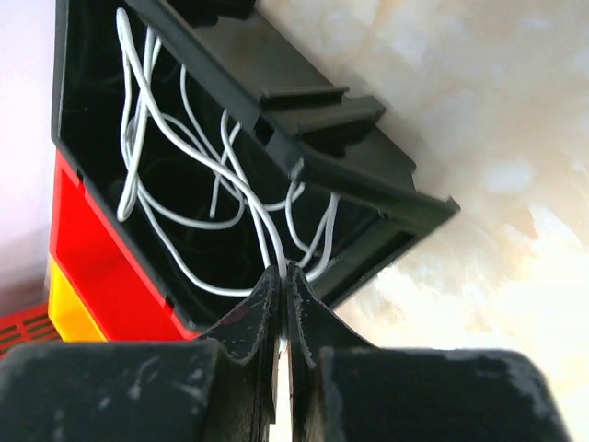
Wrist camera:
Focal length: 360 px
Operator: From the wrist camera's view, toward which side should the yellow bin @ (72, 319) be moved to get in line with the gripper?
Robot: Right
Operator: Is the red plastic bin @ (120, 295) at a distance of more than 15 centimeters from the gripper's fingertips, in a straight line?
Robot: Yes
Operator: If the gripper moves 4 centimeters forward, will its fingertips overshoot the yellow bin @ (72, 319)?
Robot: No
